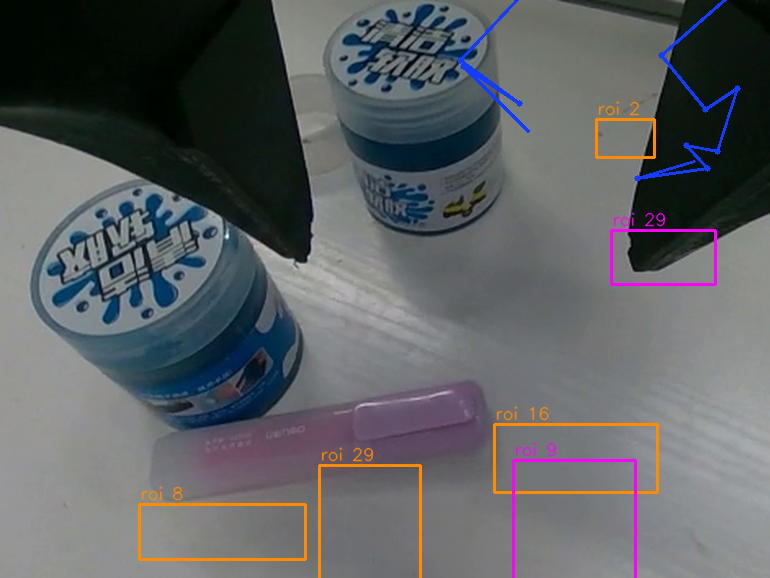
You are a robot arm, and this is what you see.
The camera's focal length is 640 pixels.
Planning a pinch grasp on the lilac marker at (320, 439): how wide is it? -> 2.3 centimeters
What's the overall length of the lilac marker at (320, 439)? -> 12.4 centimeters
